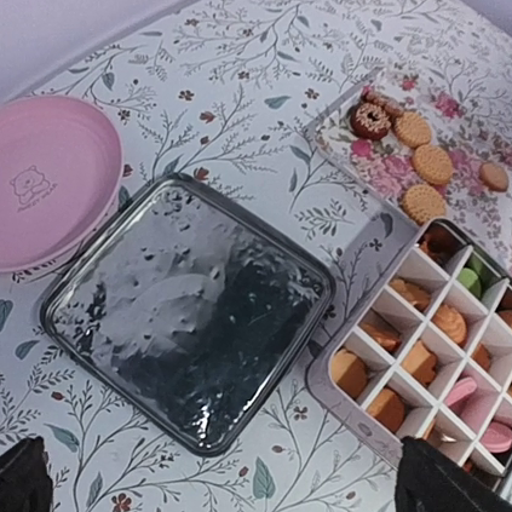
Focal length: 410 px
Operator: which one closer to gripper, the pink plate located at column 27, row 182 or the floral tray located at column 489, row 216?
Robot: The pink plate
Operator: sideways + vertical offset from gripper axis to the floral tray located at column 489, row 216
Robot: Right 28.9 cm, then down 3.6 cm
